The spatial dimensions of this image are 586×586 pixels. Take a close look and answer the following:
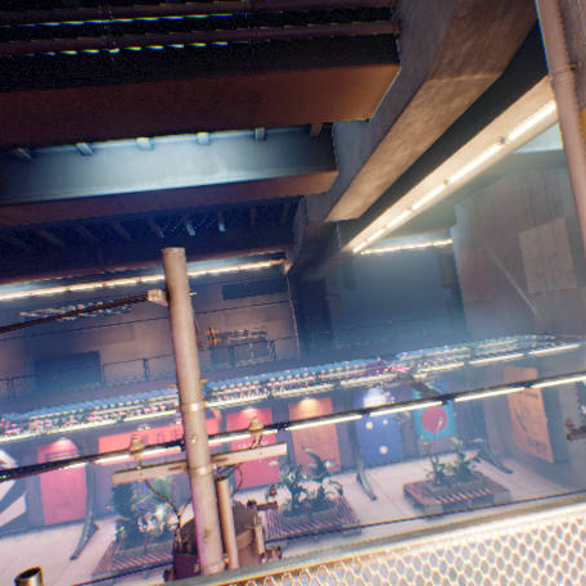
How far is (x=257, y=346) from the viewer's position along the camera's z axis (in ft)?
154

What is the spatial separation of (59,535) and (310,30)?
2534 cm

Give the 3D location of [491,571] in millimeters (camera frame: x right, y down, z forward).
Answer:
(6679, 9376, 13774)

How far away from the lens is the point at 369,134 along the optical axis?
1020cm

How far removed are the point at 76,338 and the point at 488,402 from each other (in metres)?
39.2

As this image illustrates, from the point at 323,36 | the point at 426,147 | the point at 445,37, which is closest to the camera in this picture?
the point at 445,37

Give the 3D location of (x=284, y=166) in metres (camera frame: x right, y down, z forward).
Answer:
(-0.27, -4.06, 13.30)

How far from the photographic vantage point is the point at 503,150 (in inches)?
375

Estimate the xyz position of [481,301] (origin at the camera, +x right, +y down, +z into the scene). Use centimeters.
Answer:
(1107, 52, 2429)

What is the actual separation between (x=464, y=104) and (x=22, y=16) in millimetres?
8199

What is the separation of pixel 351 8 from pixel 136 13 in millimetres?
3907

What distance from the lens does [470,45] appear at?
265 inches

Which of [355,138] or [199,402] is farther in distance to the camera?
[355,138]

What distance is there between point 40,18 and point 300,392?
11696mm

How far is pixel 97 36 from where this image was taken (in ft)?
24.6

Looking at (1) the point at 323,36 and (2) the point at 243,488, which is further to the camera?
(2) the point at 243,488

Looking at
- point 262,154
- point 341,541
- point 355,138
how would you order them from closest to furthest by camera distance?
point 355,138 → point 262,154 → point 341,541

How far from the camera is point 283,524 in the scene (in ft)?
57.7

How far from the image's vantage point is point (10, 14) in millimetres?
6973

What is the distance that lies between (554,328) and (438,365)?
790 centimetres

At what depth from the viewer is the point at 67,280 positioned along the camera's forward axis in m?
28.0

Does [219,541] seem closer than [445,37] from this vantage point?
Yes

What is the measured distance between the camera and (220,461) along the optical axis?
12.2 ft
